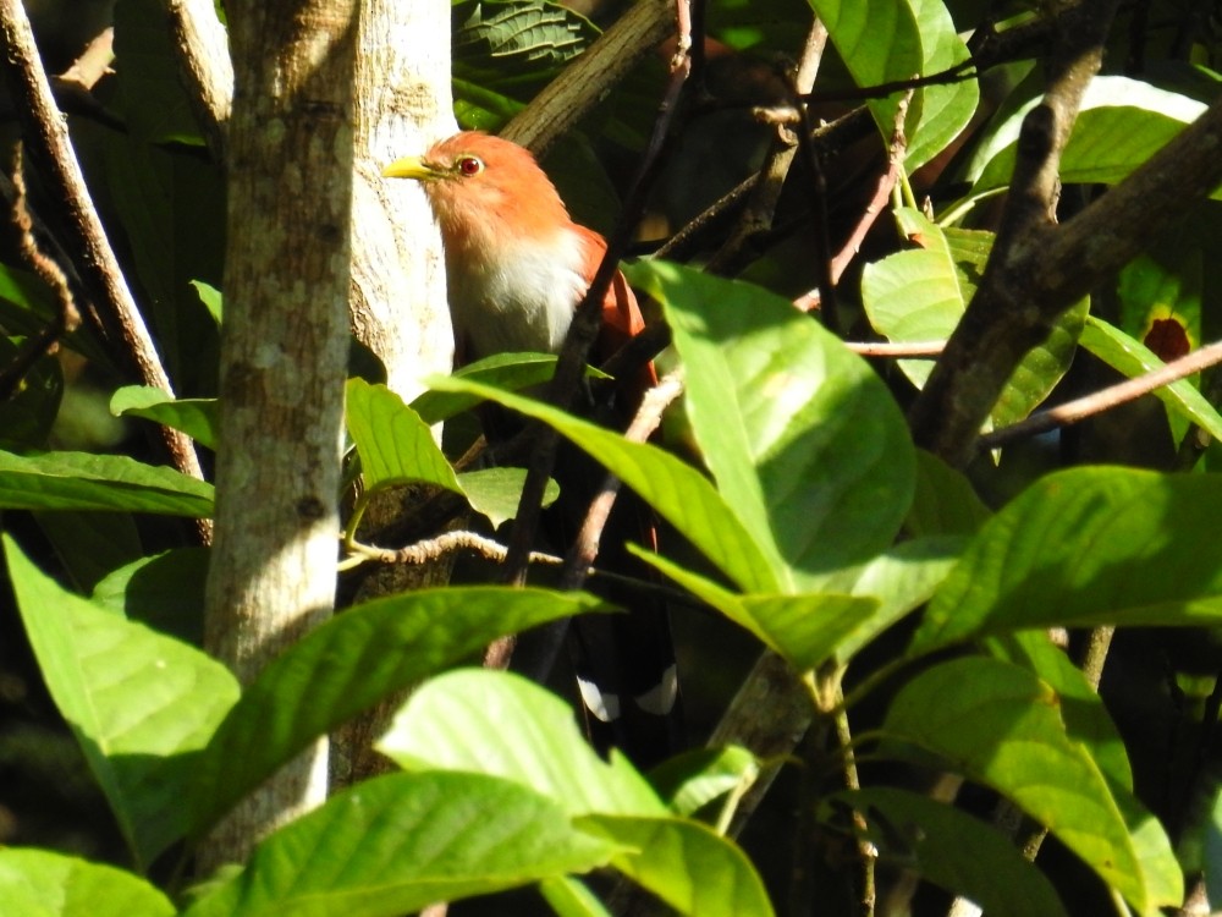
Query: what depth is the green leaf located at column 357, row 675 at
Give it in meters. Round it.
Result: Somewhere near 0.92 m.
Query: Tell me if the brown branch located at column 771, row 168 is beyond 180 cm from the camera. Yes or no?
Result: No.
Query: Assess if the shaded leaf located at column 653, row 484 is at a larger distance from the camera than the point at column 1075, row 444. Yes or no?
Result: No.
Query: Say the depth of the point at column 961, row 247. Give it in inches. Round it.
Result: 50 in from the camera.
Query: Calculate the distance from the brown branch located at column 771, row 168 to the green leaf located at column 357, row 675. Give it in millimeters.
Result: I get 485 mm.
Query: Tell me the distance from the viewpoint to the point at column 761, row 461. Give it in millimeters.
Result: The camera is 947 mm from the point at column 761, row 461.
